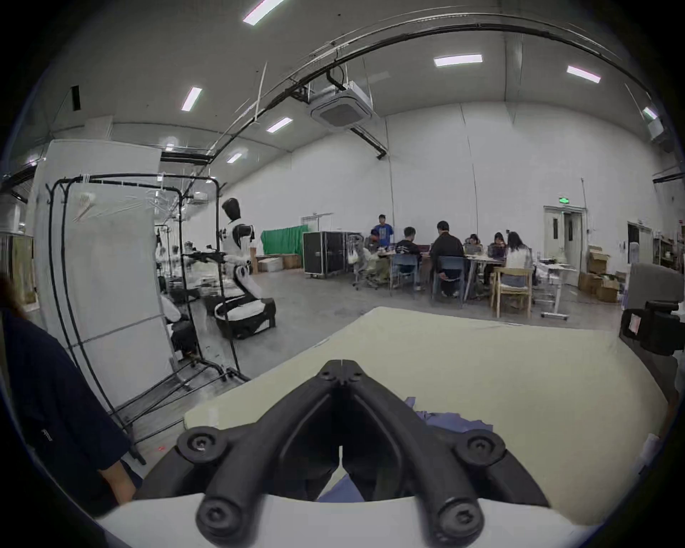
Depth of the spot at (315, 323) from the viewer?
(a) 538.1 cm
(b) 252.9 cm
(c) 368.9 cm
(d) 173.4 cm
(b) 252.9 cm

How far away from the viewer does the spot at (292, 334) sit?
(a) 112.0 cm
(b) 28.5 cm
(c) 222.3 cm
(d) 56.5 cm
(c) 222.3 cm

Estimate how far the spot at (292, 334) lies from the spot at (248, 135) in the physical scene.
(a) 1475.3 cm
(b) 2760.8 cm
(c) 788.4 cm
(c) 788.4 cm

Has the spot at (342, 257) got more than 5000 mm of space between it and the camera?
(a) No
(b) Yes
(b) Yes

